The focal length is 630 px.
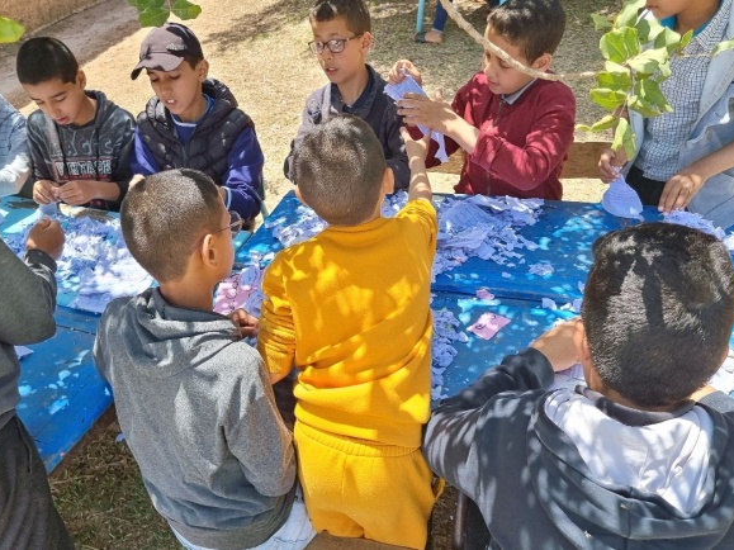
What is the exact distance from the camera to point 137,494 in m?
3.01

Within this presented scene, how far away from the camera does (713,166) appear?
2.74 m

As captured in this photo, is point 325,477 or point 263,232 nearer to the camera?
point 325,477

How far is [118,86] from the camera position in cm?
778

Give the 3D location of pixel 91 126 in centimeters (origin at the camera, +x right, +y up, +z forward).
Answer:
(-159, 86, 356)

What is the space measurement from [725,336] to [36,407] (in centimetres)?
215

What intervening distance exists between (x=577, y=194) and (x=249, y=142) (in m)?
2.84

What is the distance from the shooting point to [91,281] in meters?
2.68

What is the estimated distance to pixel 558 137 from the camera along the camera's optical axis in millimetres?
2805

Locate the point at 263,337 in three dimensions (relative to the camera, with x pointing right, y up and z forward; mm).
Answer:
(-330, -199, 1982)

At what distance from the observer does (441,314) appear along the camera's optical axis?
236cm

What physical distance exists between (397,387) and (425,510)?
40cm

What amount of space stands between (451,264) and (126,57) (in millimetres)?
7643

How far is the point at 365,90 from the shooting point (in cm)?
332

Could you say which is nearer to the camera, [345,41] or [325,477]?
[325,477]

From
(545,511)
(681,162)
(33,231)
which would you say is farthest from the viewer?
(681,162)

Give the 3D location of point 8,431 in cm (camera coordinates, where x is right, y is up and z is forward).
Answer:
(-117, -51, 201)

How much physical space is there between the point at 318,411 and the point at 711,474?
1.00 meters

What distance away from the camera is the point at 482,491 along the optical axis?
4.96 feet

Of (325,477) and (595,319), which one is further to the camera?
(325,477)

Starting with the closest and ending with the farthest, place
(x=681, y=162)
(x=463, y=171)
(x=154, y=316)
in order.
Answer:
1. (x=154, y=316)
2. (x=681, y=162)
3. (x=463, y=171)

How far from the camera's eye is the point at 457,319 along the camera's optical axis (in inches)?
92.7

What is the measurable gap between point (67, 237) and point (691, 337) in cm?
270
